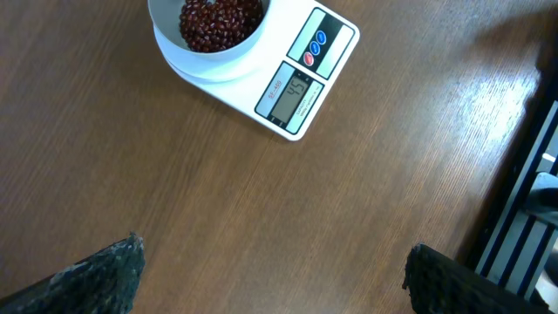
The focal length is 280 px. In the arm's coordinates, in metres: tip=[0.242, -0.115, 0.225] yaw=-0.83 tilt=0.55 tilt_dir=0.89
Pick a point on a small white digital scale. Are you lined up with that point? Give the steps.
Small white digital scale: at (274, 83)
Spot straight below the gripper: (296, 205)
Gap right in the picture ≈ -0.025 m
Gap up in the picture ≈ 0.137 m
Picture right, in the arm's axes = (cos(yaw), sin(yaw)) = (cos(-0.83), sin(-0.83)) = (0.675, -0.738)
Picture up, in the arm's axes = (-sin(yaw), cos(yaw)) = (0.738, 0.675)
Move = gap right × picture right + gap up × picture up = -0.025 × (0.675, -0.738) + 0.137 × (0.738, 0.675) = (0.084, 0.111) m
Target = tip + move = (0.242, -0.115) + (0.084, 0.111) = (0.326, -0.004) m
Distance to move = √(0.084² + 0.111²) = 0.139 m
Lined up (within 0.02 m)? 0.139 ≥ 0.02, so no
